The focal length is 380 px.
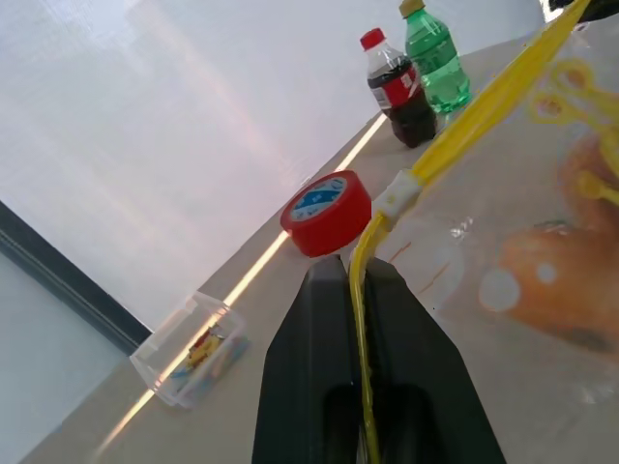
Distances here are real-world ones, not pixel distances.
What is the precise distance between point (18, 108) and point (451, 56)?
0.643m

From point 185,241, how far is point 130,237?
3.84 inches

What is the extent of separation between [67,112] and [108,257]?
25.1 cm

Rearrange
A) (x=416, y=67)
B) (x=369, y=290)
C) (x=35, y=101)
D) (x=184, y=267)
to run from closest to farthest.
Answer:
(x=369, y=290) → (x=416, y=67) → (x=35, y=101) → (x=184, y=267)

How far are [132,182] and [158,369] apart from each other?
15.75 inches

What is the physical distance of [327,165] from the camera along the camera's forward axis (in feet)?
2.149

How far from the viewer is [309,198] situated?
1.558ft

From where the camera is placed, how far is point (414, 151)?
503mm

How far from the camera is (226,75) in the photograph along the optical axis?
2.388ft

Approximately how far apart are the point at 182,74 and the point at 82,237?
337 millimetres

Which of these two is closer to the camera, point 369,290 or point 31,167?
point 369,290

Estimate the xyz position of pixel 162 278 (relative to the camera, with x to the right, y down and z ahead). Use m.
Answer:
(-0.281, 0.086, 0.728)

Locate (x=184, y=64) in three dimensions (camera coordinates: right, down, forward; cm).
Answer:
(-22.8, -30.8, 69.0)

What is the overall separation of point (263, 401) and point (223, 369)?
0.326 meters

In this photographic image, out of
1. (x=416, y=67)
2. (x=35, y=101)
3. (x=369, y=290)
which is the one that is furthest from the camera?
(x=35, y=101)

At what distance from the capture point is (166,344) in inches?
16.00

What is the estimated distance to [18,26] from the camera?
0.579 meters

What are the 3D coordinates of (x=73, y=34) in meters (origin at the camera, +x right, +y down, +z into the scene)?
(-0.381, -0.322, 0.611)

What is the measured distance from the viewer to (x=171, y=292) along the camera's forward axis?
73.9 centimetres

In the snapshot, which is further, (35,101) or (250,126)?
(250,126)

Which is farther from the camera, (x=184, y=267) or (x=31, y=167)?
(x=184, y=267)

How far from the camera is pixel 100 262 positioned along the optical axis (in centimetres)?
67.4

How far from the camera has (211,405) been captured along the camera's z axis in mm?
339
